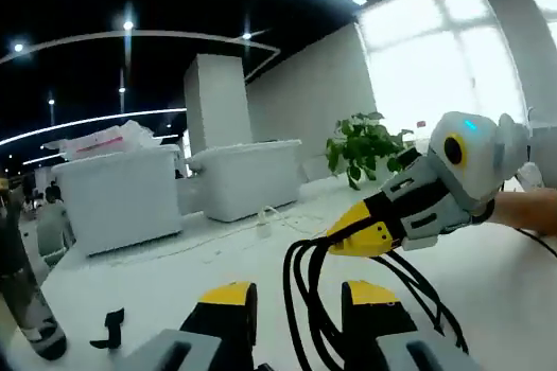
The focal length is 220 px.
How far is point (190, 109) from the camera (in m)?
2.99
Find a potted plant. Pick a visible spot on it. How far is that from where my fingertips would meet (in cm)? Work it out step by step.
Where the fingertips would meet: at (295, 260), depth ≈ 12.4 cm
Potted plant: at (362, 144), depth ≈ 88.5 cm
Forward = object depth - fingertip depth = 88.5 - 12.4 = 76.1 cm
Right of the fingertips ≈ 25.7 cm
Down from the fingertips ≈ -17.3 cm
Straight-line distance = √(forward² + right² + down²) = √(76.1² + 25.7² + (-17.3)²) = 82.2 cm
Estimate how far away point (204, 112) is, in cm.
267.9
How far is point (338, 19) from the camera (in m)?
2.56
